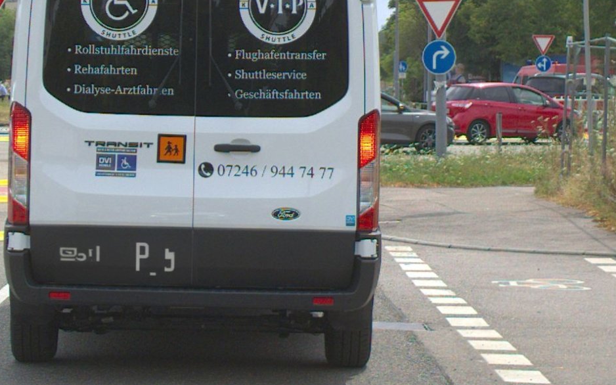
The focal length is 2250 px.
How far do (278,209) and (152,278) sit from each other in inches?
27.9

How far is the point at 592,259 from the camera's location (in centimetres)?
2133

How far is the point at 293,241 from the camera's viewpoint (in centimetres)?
1120

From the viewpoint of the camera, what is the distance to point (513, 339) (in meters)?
14.6

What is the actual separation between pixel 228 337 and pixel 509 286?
6.51 metres

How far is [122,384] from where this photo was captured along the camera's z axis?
11789mm

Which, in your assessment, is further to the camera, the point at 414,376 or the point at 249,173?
the point at 414,376

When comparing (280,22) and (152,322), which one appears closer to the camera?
(280,22)

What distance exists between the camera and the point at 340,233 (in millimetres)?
11218

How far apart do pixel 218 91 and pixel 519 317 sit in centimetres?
534

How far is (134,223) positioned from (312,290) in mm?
940

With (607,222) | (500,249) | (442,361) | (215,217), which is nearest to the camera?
(215,217)

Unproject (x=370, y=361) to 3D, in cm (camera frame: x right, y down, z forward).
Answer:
(33, 89, 1207)

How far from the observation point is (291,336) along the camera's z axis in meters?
12.3

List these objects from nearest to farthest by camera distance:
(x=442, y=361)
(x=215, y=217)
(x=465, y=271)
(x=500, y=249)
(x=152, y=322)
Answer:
(x=215, y=217), (x=152, y=322), (x=442, y=361), (x=465, y=271), (x=500, y=249)

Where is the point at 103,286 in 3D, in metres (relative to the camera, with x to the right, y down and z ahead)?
(-1.02, 0.47, 11.20)

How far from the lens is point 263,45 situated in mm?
11224

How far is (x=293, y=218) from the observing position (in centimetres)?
1116

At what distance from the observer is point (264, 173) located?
1121 cm

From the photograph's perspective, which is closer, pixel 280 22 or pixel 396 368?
pixel 280 22

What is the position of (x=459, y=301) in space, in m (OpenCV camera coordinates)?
(1.14, 0.81, 17.07)

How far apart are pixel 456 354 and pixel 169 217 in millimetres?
3008

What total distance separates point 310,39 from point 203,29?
21.4 inches
